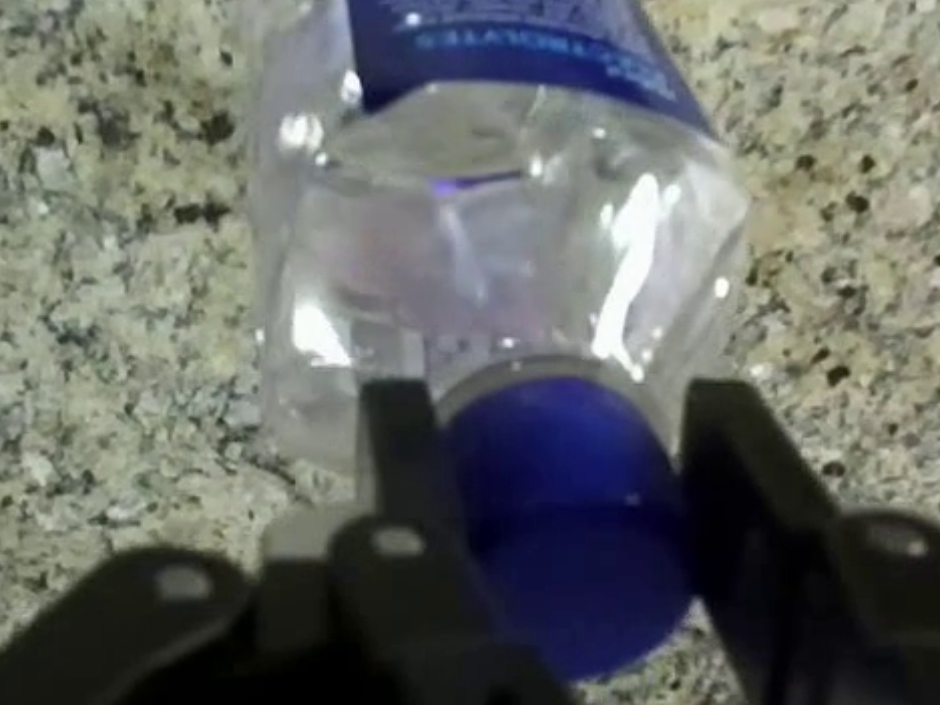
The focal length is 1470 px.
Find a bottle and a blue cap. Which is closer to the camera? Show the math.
Bottle: pixel (497, 193), depth ≈ 18.7 cm
Blue cap: pixel (567, 479), depth ≈ 15.8 cm
Compare the depths: 15.8 < 18.7
Closer: blue cap
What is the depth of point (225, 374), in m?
0.449
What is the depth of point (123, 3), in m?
0.378
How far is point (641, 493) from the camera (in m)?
0.158
